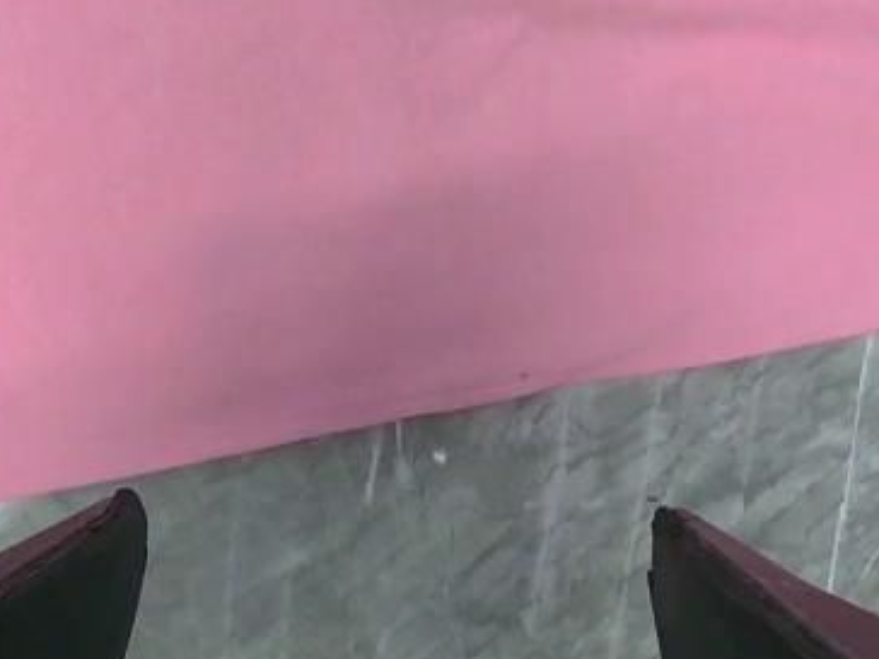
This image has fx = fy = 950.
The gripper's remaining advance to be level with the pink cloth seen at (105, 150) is 10 centimetres.
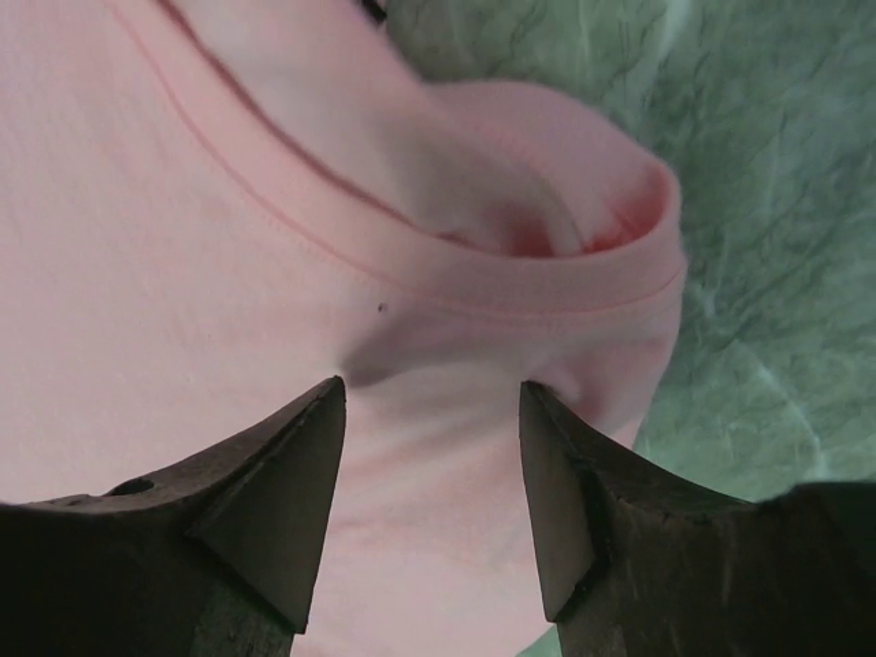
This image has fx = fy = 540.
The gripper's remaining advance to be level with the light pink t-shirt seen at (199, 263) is 2 centimetres.
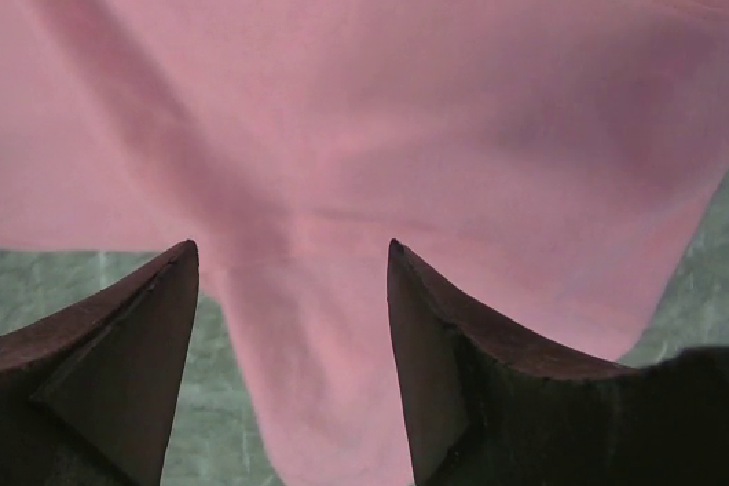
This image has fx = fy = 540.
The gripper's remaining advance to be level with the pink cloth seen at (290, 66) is 7 centimetres.
